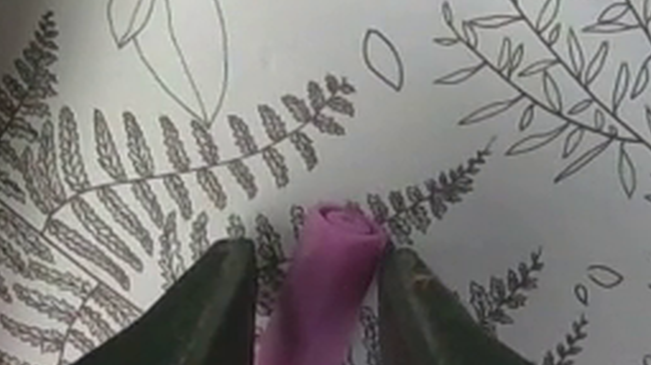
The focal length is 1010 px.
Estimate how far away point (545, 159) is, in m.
0.15
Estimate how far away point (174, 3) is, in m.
0.15
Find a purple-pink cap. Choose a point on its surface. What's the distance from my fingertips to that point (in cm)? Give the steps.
Where the fingertips would meet: pixel (315, 263), depth ≈ 14.9 cm
Purple-pink cap: pixel (302, 350), depth ≈ 15.1 cm
Ahead = object depth - fingertip depth = 15.1 - 14.9 = 0.2 cm
Right of the fingertips ≈ -0.2 cm
Down from the fingertips ≈ 1.3 cm
Distance = sqrt(ahead^2 + right^2 + down^2) = sqrt(0.2^2 + (-0.2)^2 + 1.3^2) = 1.3 cm
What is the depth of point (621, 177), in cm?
14.5
